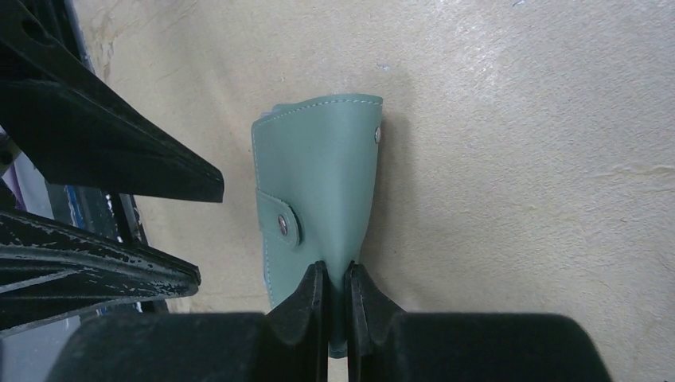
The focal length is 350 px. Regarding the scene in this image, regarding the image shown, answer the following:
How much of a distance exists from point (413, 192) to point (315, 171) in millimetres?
47

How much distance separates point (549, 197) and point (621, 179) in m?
0.022

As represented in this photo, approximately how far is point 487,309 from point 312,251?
0.077 metres

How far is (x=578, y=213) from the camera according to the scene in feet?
0.406

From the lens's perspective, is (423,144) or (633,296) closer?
(633,296)

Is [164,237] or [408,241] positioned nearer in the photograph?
[408,241]

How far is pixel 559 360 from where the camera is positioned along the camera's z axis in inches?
1.19

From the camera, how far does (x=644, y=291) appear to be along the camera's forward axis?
115mm

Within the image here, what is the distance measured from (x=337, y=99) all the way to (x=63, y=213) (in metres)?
0.360

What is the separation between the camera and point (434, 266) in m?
0.154

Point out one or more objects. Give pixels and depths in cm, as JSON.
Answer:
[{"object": "holder", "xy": [317, 175], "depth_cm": 14.0}, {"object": "table", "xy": [518, 158], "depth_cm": 13.3}]

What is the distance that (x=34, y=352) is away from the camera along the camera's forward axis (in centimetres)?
41.9

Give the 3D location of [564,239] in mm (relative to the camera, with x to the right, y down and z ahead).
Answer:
(82, 16, 126)

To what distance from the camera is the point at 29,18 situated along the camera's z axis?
113 millimetres

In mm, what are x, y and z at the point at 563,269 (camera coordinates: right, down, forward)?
(82, 28, 127)

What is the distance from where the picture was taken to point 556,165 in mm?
126

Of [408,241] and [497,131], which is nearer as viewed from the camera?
[497,131]

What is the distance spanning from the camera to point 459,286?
0.487 feet
